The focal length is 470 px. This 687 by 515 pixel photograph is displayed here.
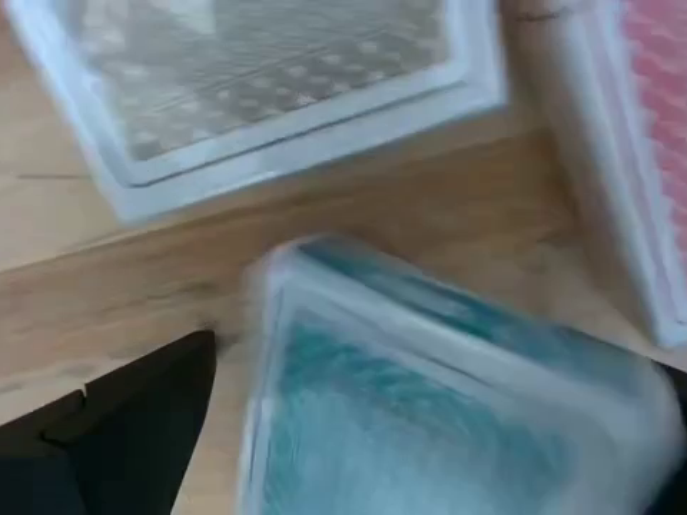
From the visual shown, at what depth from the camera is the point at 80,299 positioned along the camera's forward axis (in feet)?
0.349

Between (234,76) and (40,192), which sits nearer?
(234,76)

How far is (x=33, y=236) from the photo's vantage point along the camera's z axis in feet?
0.328

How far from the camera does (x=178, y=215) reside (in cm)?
9.7

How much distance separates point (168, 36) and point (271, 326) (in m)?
0.051

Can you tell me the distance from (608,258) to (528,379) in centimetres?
4.3

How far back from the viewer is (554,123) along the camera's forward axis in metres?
0.088

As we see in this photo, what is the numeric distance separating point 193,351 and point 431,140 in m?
0.063

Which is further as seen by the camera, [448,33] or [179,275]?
[179,275]

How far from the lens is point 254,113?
0.072 m

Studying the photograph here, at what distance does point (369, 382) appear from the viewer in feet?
0.264

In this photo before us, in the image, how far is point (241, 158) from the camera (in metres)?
0.075

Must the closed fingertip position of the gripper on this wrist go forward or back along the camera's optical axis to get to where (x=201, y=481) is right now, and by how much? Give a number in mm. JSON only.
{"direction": "forward", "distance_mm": 21}

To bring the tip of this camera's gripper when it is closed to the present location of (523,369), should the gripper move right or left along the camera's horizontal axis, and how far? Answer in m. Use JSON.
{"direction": "right", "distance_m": 0.020}

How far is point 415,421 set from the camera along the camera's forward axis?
0.078m

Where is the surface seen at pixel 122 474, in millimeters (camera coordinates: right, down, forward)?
(-34, 33, 69)

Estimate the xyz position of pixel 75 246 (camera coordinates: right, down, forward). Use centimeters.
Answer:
(-5.9, -0.2, 10.1)

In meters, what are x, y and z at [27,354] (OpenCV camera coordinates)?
(-0.079, 0.024, 0.113)

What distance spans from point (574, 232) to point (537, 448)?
48 mm

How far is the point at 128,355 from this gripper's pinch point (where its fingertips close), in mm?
61

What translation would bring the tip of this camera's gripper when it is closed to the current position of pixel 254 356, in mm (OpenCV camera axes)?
(-30, 4, 3)

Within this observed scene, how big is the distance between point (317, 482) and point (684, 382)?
0.066m

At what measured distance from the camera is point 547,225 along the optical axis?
0.099m

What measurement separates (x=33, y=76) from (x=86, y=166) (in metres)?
0.018

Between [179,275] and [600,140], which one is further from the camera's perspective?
[179,275]
